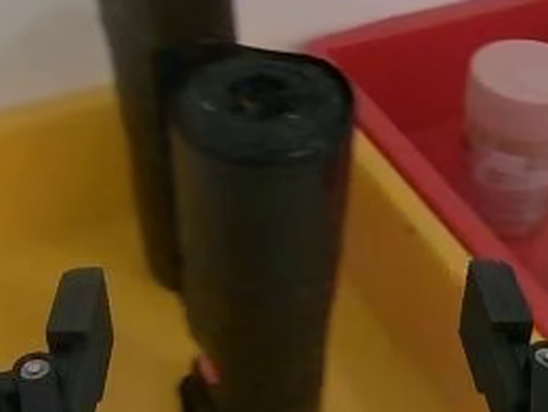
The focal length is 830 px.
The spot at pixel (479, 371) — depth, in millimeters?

162 millimeters

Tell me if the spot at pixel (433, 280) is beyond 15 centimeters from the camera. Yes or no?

yes

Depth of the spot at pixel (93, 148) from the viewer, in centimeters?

38.3 centimeters

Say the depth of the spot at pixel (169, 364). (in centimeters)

35.2 centimeters

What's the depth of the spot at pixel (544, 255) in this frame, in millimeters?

405 millimeters

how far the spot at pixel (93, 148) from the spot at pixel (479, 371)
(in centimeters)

26.1 centimeters

